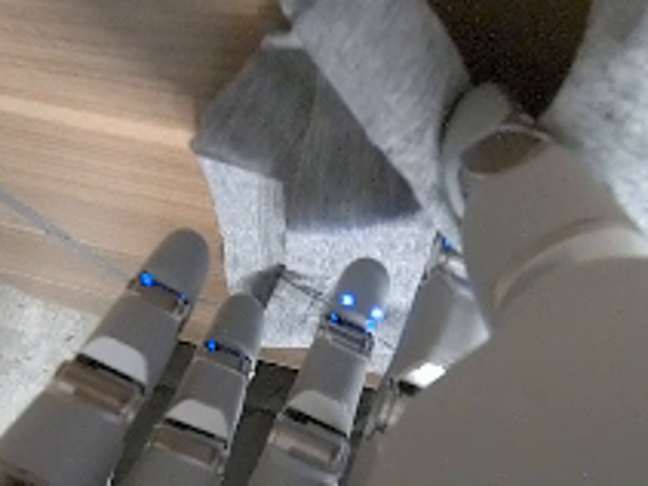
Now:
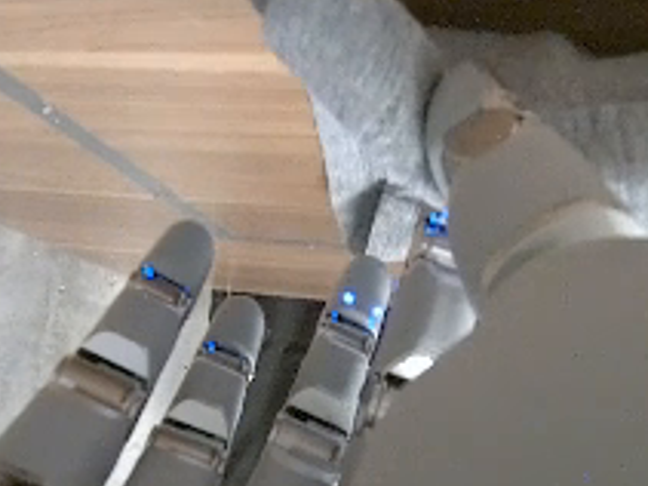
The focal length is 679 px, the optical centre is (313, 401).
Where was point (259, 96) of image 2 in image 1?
[128, 160]
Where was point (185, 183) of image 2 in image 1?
[72, 226]
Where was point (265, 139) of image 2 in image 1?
[146, 202]
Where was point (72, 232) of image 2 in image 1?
out of view
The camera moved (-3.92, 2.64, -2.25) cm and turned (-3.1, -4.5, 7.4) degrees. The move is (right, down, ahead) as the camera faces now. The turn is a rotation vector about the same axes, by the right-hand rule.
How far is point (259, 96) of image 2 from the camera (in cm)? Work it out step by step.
Match in image 1: (128, 160)
Lens distortion: small, but non-square pixels can throw off triangulation
Depth: about 28.5 cm
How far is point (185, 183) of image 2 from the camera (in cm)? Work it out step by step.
Match in image 1: (72, 226)
Lens distortion: small, but non-square pixels can throw off triangulation
Depth: about 41.8 cm
